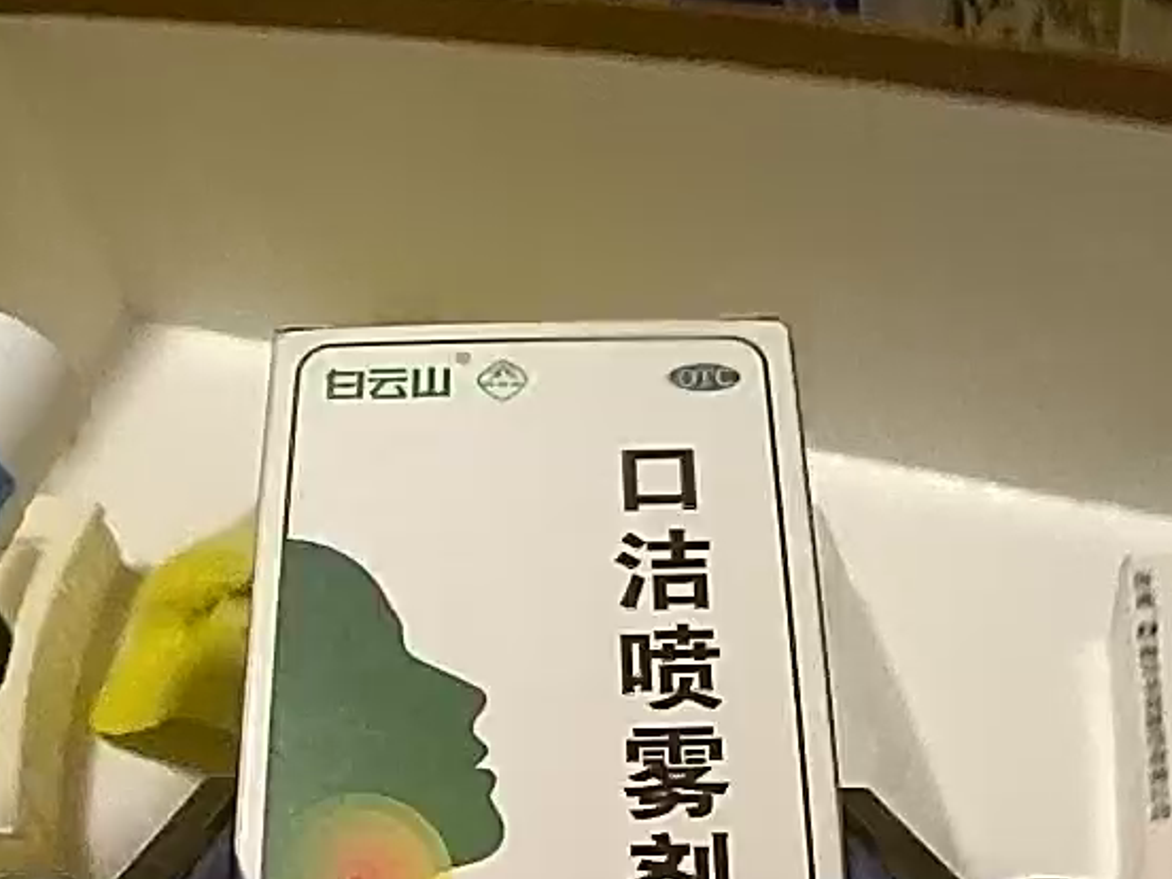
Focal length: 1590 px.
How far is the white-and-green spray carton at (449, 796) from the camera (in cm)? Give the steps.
Real size ≈ 5.0 cm
Opposite edges: (237, 802), (835, 787)
Size in pixels = √((835 − 237)² + (802 − 787)²) = 598 px
Distance from the camera = focal length × real size / size in pixels = 1590 × 5.0 / 598 = 13.3 cm
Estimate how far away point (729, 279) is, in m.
0.315
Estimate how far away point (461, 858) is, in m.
0.125
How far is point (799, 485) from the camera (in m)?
0.143
